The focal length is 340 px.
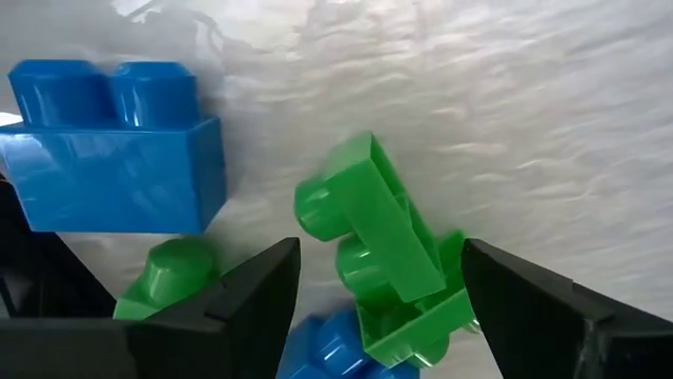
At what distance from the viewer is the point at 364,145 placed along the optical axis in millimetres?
120

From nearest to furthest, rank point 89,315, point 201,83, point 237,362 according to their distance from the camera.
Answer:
1. point 237,362
2. point 201,83
3. point 89,315

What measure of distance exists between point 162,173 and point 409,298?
0.096 m

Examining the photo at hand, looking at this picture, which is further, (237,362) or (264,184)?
(264,184)

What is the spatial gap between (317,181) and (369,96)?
0.132ft

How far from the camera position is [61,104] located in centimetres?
10.4

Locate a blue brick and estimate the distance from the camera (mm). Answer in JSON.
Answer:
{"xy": [114, 148], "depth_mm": 104}

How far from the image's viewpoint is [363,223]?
114 mm

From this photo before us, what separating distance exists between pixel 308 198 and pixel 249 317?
0.195 feet

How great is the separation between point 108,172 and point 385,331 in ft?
0.379

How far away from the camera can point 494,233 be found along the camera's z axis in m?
0.162

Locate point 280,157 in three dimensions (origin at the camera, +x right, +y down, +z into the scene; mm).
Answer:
(-25, -15, 142)

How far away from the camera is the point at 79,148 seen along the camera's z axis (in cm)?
10.3

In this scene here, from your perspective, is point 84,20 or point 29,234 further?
point 29,234

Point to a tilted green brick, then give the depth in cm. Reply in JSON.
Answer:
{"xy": [384, 247], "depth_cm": 11.7}

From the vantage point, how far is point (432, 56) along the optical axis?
0.129 m

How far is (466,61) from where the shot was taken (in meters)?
0.130

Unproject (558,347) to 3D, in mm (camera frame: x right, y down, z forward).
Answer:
(39, 28, 61)

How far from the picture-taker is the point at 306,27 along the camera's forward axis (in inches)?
4.84
